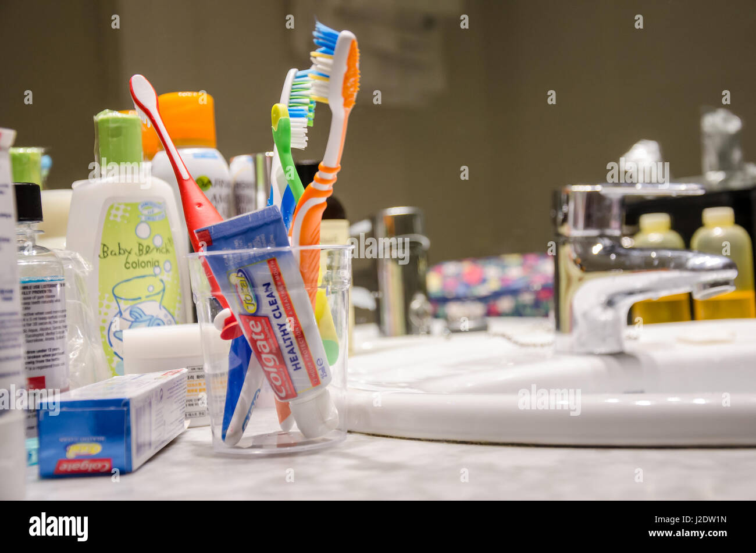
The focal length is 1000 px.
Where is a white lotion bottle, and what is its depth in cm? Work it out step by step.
Position in the image: (129, 239)
Endpoints: (109, 110), (122, 373)
Apparent span = √((122 - 109)² + (373 - 110)²) = 263 px
True span ≈ 14.4 cm
Distance = focal length × true span / apparent span = 1000 × 14.4 / 263 = 54.8 cm
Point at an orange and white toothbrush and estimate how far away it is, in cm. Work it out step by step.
Position in the image: (342, 101)
Endpoints: (312, 305), (342, 31)
Apparent span = √((342 - 312)² + (305 - 31)²) = 276 px
True span ≈ 12.3 cm
Distance = focal length × true span / apparent span = 1000 × 12.3 / 276 = 44.6 cm
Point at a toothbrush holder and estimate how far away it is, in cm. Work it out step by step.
Position in the image: (280, 342)
Endpoints: (269, 249), (281, 452)
Apparent span = √((281 - 269)² + (452 - 249)²) = 203 px
True span ≈ 9.3 cm
Distance = focal length × true span / apparent span = 1000 × 9.3 / 203 = 45.8 cm
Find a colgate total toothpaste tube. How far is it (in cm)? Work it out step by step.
Position in the image: (273, 313)
Endpoints: (234, 217), (323, 433)
Apparent span = √((323 - 234)² + (433 - 217)²) = 234 px
True span ≈ 10.2 cm
Distance = focal length × true span / apparent span = 1000 × 10.2 / 234 = 43.6 cm
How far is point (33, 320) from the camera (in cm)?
47.2
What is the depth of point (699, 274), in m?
0.634
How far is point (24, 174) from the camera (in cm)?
57.9
